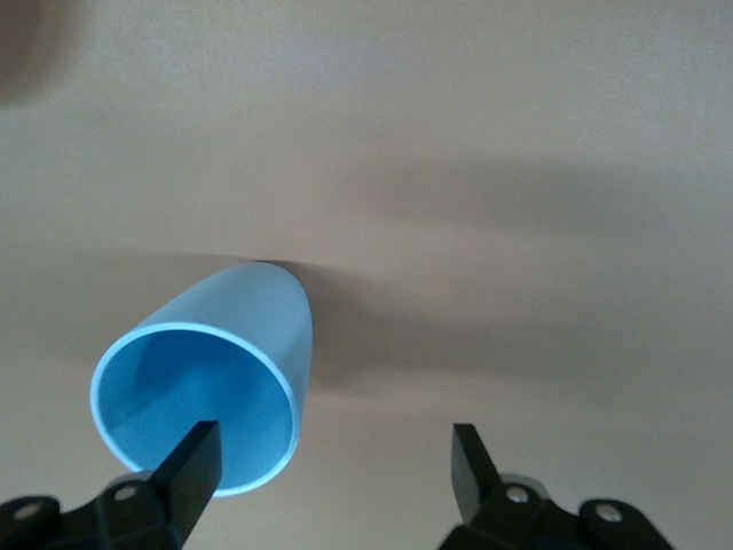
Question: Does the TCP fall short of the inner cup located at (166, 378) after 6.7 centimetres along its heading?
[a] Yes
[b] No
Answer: [b] No

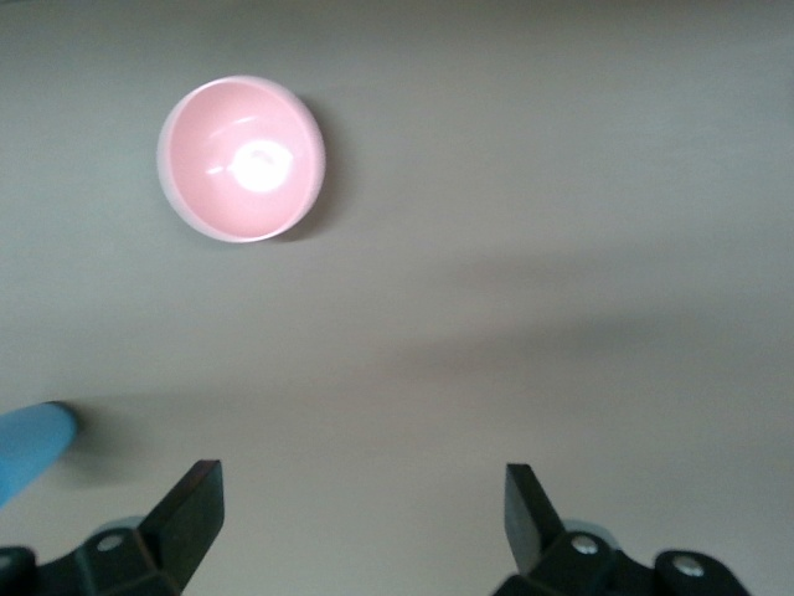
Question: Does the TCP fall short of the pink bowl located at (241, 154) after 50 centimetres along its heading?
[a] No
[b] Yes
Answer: [a] No

